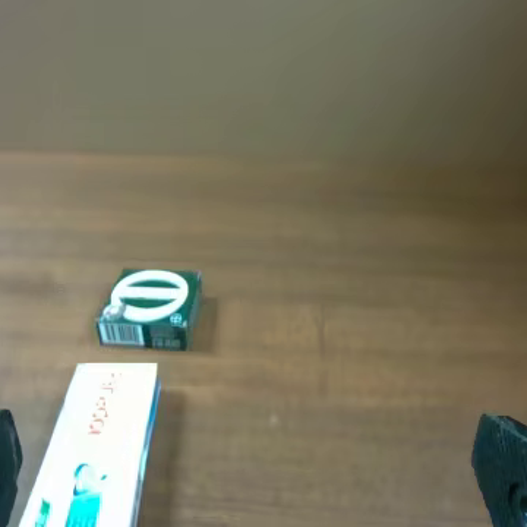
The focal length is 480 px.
- How much should the end effector move right or left, up or down, and forward or back to get to the white Panadol box seen at (x=90, y=480)? Reply in plain English.
- The white Panadol box seen at (x=90, y=480) is 3.3 inches left, 4.8 inches down and 3.7 inches forward.
- For alignment with the small green box seen at (x=148, y=319), is a left correction of the hand required?
- Yes
- how far do I still have to push forward to be even with the small green box seen at (x=148, y=319)
Reply in plain English.
- Approx. 8.2 inches.
